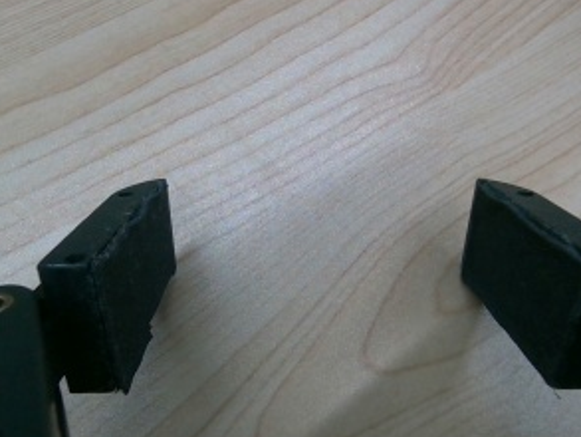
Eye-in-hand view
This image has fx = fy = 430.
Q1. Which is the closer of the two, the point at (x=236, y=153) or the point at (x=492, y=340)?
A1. the point at (x=492, y=340)

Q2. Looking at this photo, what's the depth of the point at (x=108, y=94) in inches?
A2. 5.0 inches

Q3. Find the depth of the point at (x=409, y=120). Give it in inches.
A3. 4.9 inches

